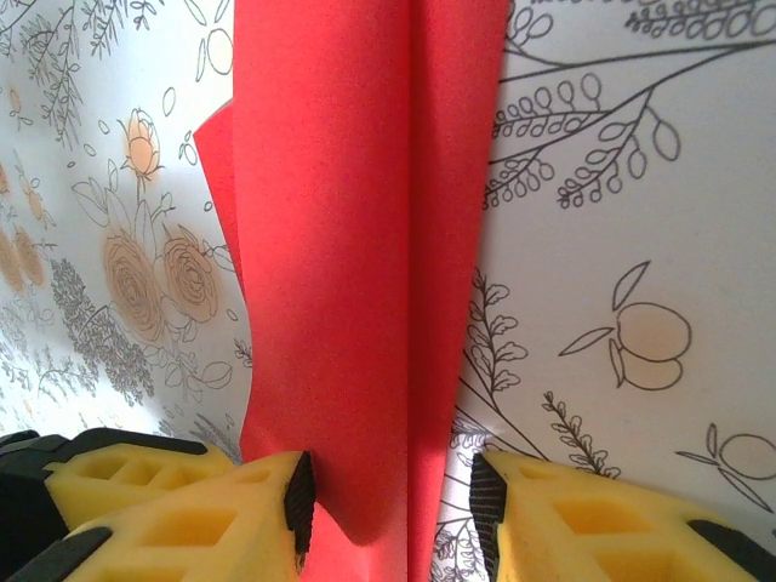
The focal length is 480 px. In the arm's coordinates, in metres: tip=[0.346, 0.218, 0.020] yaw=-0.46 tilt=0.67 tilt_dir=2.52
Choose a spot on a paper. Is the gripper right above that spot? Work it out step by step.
Paper: at (618, 357)
Going straight down, the gripper lands at: (397, 471)
Gap right in the image ≈ 0.035 m
Gap up in the image ≈ 0.032 m
Image right, in the arm's axes = (cos(yaw), sin(yaw)) = (cos(-0.46), sin(-0.46)) = (0.896, -0.444)
Image up, in the arm's axes = (-sin(yaw), cos(yaw)) = (0.444, 0.896)
Move = gap right × image right + gap up × image up = 0.035 × (0.896, -0.444) + 0.032 × (0.444, 0.896) = (0.046, 0.013) m
Target = tip + move = (0.346, 0.218) + (0.046, 0.013) = (0.392, 0.231) m
Distance to move = √(0.046² + 0.013²) = 0.048 m
Lined up (within 0.02 m)? 0.048 ≥ 0.02, so no
